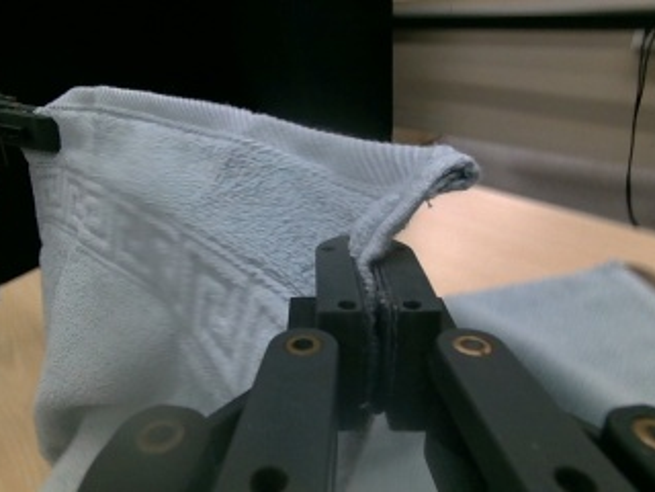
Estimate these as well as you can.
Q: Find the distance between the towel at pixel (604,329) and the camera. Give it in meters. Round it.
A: 0.3 meters from the camera.
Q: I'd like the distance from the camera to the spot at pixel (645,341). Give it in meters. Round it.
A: I'd estimate 0.3 meters.
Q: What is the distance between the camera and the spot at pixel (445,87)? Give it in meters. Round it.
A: About 1.7 meters.
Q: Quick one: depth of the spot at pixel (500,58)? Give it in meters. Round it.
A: About 1.5 meters.
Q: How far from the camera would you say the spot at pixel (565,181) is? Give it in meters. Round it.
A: 1.6 meters or so.
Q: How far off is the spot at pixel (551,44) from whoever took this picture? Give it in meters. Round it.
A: The depth is 1.4 meters.
